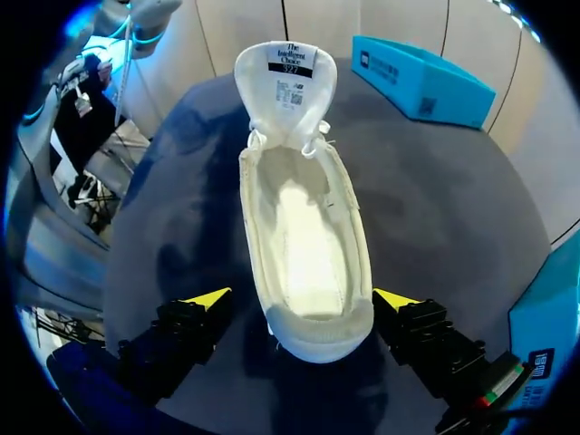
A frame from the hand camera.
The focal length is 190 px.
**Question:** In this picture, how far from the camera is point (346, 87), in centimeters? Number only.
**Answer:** 40.1

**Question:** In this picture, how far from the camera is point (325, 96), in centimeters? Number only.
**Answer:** 11.2

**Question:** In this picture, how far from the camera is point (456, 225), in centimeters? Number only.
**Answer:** 20.0

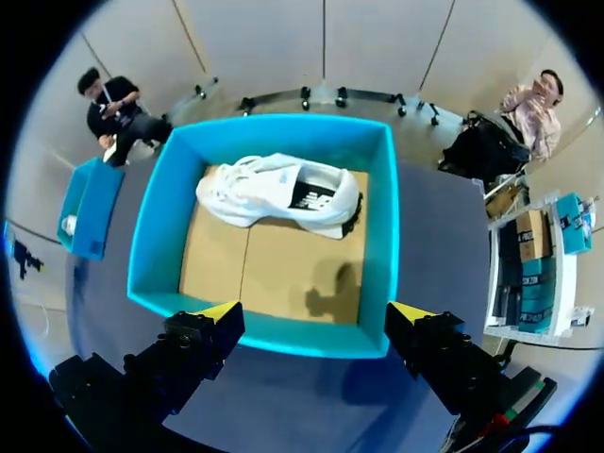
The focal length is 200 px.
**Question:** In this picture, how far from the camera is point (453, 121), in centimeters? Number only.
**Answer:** 137.6

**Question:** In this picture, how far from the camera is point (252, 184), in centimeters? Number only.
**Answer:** 26.8

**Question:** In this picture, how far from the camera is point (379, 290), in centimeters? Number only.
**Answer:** 22.8

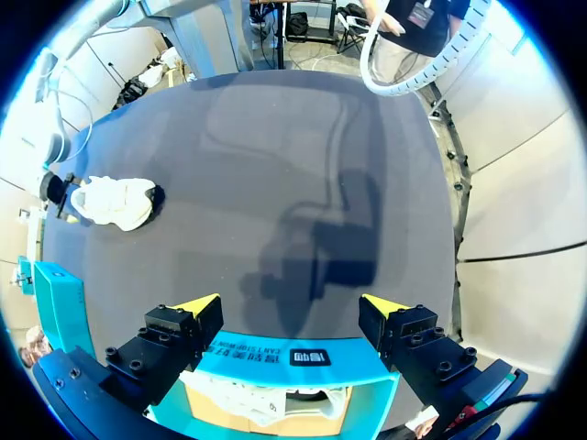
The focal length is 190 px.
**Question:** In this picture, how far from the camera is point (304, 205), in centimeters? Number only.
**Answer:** 34.2

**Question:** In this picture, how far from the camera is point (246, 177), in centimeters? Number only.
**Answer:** 35.3

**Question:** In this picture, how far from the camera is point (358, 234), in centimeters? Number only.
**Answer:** 33.3

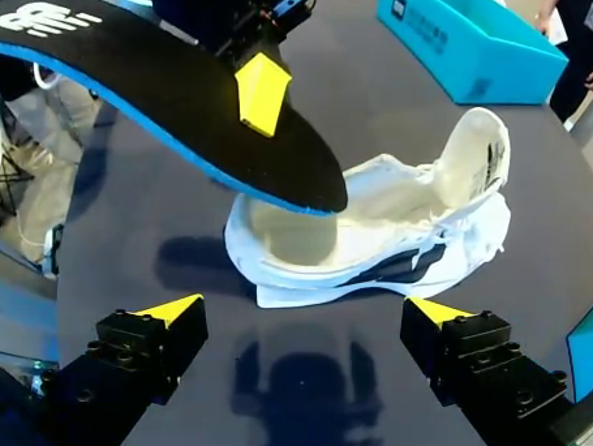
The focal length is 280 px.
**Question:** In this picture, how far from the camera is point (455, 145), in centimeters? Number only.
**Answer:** 16.6

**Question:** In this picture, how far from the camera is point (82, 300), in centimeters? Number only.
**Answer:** 25.4

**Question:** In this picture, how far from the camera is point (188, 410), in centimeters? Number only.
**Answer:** 21.0

